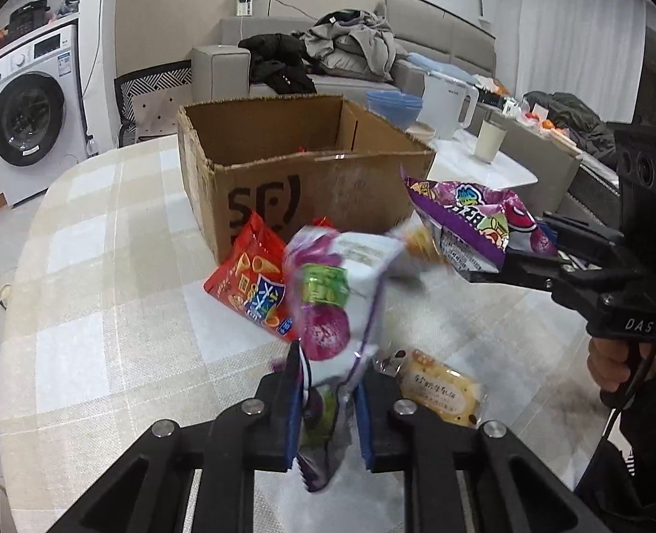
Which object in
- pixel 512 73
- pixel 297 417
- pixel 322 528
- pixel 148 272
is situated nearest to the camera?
pixel 297 417

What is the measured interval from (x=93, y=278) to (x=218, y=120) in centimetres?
26.1

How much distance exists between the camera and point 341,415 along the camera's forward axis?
0.097m

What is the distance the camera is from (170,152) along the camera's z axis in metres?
0.511

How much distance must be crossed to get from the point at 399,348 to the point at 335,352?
19.0 cm

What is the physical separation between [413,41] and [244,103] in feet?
10.911

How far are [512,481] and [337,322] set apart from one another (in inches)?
3.03

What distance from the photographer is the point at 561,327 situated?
0.325m

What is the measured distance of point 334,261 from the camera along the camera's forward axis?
115 mm

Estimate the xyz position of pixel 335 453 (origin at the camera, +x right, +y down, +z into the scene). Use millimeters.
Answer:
(3, 73, 99)

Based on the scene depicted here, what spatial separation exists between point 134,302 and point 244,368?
14.6cm

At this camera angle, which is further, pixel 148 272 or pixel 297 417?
pixel 148 272

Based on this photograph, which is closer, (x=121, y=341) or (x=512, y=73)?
(x=121, y=341)

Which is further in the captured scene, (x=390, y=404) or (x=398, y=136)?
(x=398, y=136)

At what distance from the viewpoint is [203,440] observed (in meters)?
0.067

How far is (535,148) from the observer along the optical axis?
4.147ft

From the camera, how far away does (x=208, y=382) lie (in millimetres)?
222

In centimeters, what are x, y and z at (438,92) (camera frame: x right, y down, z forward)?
(46.9, -74.9, 104.8)

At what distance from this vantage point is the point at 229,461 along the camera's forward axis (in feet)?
0.179

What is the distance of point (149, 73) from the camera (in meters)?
1.706

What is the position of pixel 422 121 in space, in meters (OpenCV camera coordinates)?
(0.420, -0.651, 1.160)

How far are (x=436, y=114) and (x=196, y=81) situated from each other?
5.481 feet

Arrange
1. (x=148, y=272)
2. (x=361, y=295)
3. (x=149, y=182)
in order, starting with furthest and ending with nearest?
(x=149, y=182)
(x=148, y=272)
(x=361, y=295)
